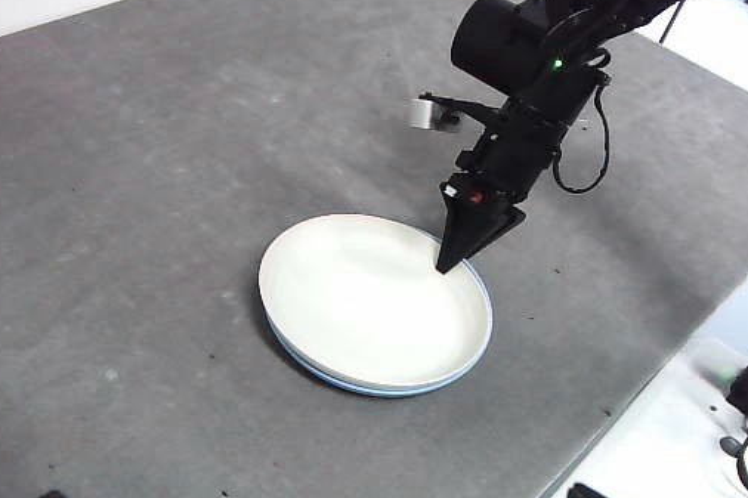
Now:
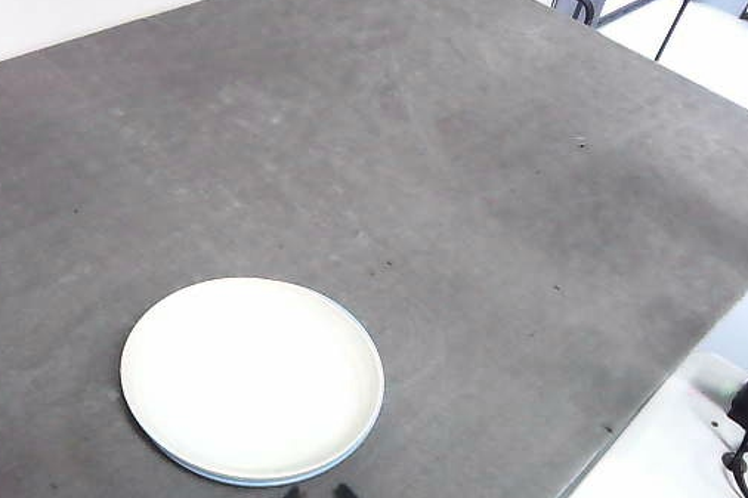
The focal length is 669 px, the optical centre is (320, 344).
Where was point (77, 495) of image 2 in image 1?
[75, 475]
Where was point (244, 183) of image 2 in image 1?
[243, 163]
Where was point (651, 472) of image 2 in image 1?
[649, 455]
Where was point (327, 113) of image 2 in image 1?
[328, 92]
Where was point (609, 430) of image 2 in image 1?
[608, 414]
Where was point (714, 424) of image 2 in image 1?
[712, 409]
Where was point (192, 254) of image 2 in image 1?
[191, 235]
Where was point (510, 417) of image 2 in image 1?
[509, 400]
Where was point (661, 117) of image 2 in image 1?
[665, 100]
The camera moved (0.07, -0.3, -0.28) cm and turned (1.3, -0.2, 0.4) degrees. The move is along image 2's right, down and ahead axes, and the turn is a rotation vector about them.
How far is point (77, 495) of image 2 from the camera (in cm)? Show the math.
Same point in image 1: (75, 475)
Lens distortion: small
Corrected for the turn = (75, 475) rotated by (-1.3, 0.2, -0.4) degrees = (77, 492)
Shift in y = 492 - 495 = -3 px, too small to triangulate
Depth ≈ 47.7 cm
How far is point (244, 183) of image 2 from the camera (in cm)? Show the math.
Same point in image 1: (243, 163)
Lens distortion: small
Corrected for the turn = (243, 163) rotated by (-1.3, 0.2, -0.4) degrees = (245, 180)
Shift in y = 180 - 183 = -3 px, too small to triangulate
Depth ≈ 71.2 cm
